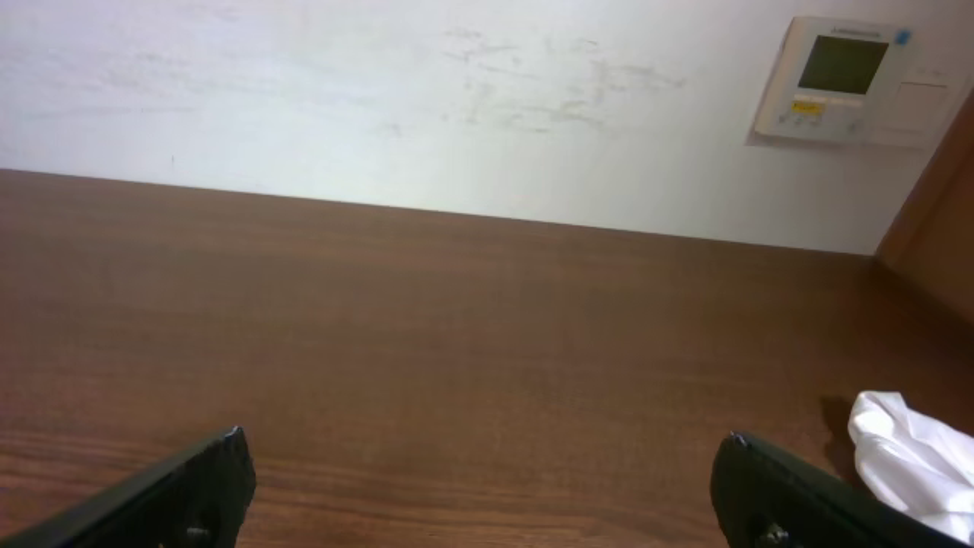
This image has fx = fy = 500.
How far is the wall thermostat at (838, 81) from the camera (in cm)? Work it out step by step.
Real size ≈ 14.0 cm
Edges: (776, 74), (897, 88)
Size in the image = √((897 − 776)² + (88 − 74)²) = 122 px
Distance = focal length × real size / size in the image = 500 × 14.0 / 122 = 57.4 cm
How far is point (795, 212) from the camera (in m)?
0.629
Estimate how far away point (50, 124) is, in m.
0.571
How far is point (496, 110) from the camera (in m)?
0.567
